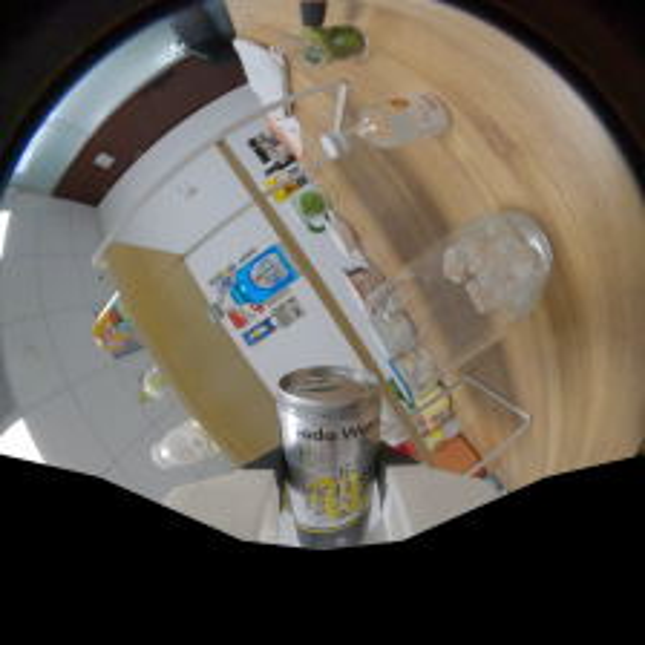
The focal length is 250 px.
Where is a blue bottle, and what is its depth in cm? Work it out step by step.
Location: (272, 269)
Edge pixels: (250, 261), (273, 294)
Size in the image = √((273 − 250)² + (294 − 261)²) = 40 px
Physical size ≈ 3.7 cm
Depth = focal length × physical size / size in the image = 250 × 3.7 / 40 = 23.1 cm
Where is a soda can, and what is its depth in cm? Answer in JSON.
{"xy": [329, 418], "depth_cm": 9.5}
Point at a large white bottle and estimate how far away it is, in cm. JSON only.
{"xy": [398, 122], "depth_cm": 11.5}
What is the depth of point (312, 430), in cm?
9.7
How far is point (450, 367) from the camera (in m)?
0.121
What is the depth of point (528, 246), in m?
0.102
